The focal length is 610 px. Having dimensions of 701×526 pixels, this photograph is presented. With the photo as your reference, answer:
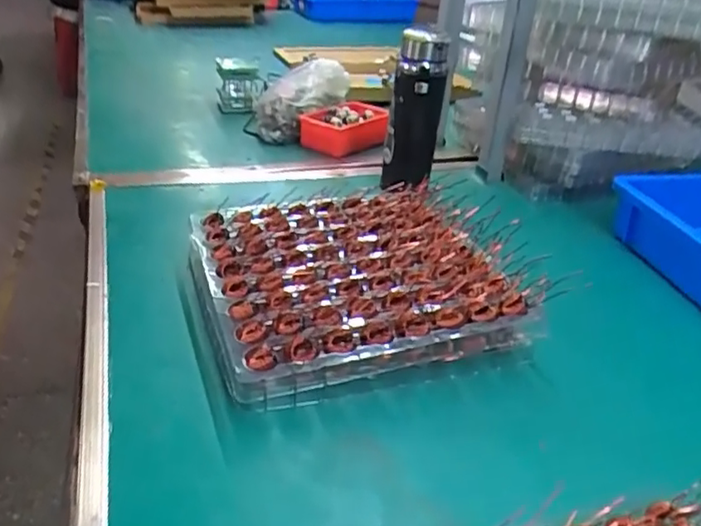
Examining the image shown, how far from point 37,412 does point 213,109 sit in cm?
79.0

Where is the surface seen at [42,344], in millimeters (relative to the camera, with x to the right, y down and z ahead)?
(-798, 212, 1543)

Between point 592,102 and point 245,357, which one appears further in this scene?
point 592,102

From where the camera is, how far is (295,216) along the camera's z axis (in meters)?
0.685

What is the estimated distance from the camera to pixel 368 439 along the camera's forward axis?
0.491 metres

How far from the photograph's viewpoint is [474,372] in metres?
0.567

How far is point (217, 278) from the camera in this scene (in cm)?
57.7

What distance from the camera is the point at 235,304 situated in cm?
54.1

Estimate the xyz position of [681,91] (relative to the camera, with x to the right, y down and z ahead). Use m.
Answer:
(0.616, -0.319, 1.177)

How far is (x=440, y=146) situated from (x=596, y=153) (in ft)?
1.017

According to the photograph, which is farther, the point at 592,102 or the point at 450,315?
the point at 592,102

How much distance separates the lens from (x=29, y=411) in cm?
135.0

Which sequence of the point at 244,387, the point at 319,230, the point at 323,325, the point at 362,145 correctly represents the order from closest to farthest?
1. the point at 244,387
2. the point at 323,325
3. the point at 319,230
4. the point at 362,145

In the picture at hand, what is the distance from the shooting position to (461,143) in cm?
119.3

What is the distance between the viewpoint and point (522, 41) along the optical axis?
3.378ft

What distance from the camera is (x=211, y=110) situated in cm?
118.5

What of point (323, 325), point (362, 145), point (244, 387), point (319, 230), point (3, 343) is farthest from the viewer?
point (3, 343)

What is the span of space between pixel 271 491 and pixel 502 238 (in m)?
0.353

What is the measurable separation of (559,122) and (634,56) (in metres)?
0.144

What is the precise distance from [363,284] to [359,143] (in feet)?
2.068

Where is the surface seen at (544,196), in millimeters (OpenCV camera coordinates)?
(310, -107, 1000)

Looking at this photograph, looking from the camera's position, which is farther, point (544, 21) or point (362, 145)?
point (362, 145)

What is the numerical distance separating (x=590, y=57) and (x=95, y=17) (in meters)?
1.283
